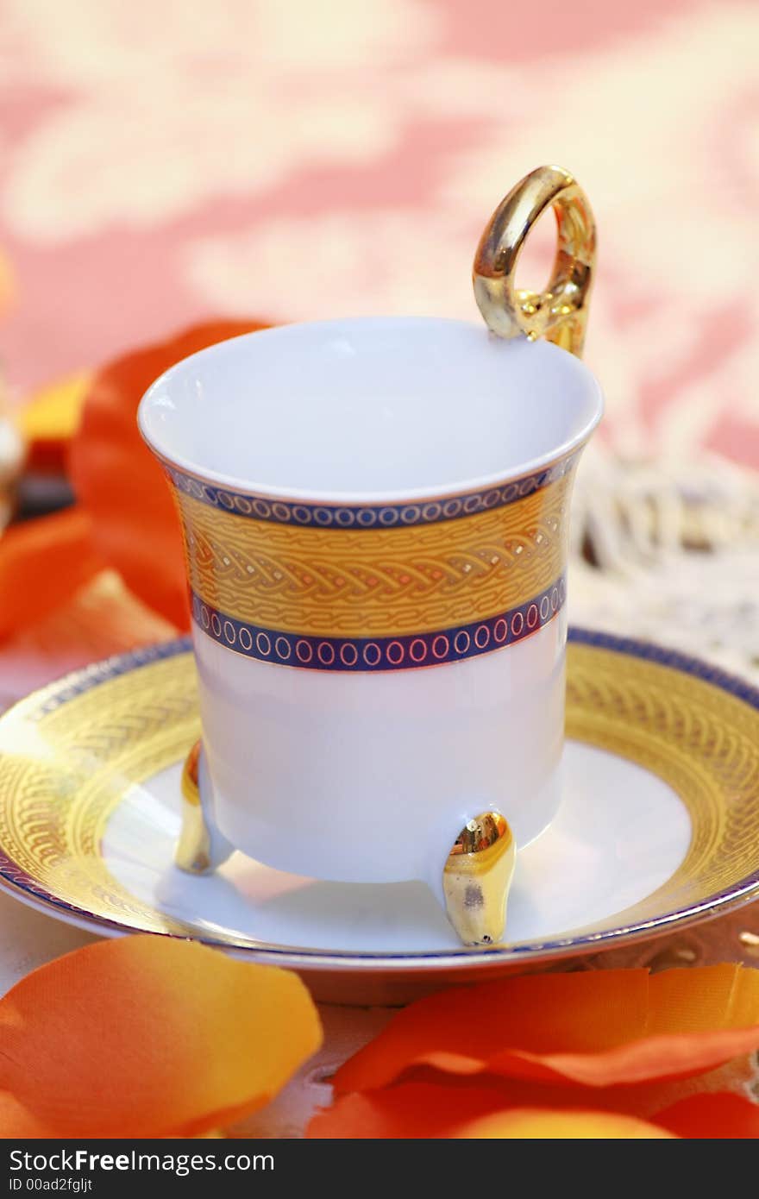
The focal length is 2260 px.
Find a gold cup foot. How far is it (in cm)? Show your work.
Location: (197, 825)
Opposite edges: (196, 741), (203, 873)
Size in the image = sqrt((203 - 196)^2 + (873 - 741)^2) = 132 px
True size ≈ 2.0 cm
Depth = focal length * true size / size in the image = 2260 * 2.0 / 132 = 34.2 cm
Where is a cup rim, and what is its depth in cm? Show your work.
Location: (371, 497)
Opposite edges: (141, 428), (598, 424)
Size in the image = sqrt((598 - 141)^2 + (428 - 424)^2) = 457 px
True size ≈ 6.0 cm
Depth = focal length * true size / size in the image = 2260 * 6.0 / 457 = 29.7 cm
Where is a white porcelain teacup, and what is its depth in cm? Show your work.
Location: (373, 584)
Opposite edges: (373, 878), (379, 320)
Size in the image = sqrt((379 - 373)^2 + (878 - 320)^2) = 558 px
True size ≈ 7.9 cm
Depth = focal length * true size / size in the image = 2260 * 7.9 / 558 = 32.0 cm
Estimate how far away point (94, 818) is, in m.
0.35
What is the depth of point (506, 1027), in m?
0.30
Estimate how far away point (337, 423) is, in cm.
36.1
